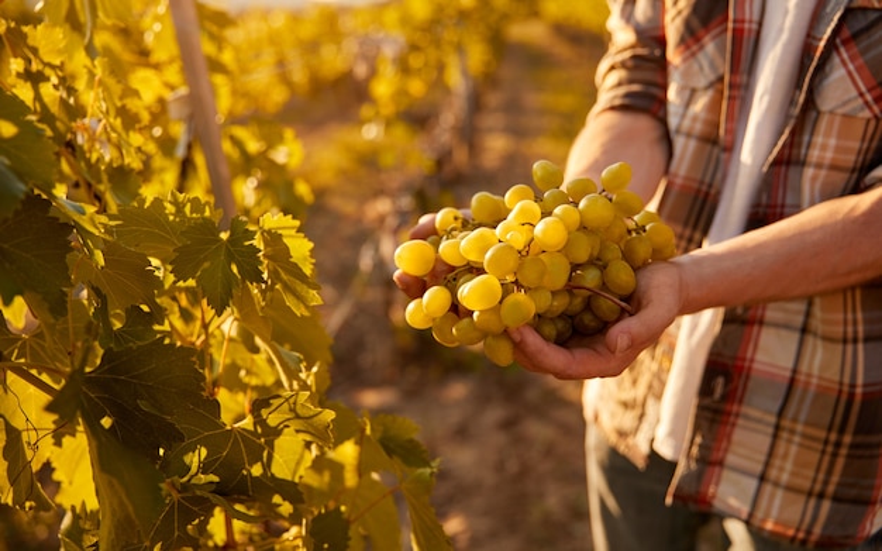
Q1. Which sits further from the lens, the green vine leaf at (x=140, y=395) or the grape stem at (x=607, y=298)? Return JSON.
A1. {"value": "grape stem"}

Q2. depth from camera for pixel (x=867, y=62)
Answer in cm. No need to be exact. Return JSON.
A2. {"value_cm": 109}

Q3. What's the camera depth reading for the bunch of grapes? Answer in cm. No need to be exact. Return JSON.
A3. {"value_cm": 94}

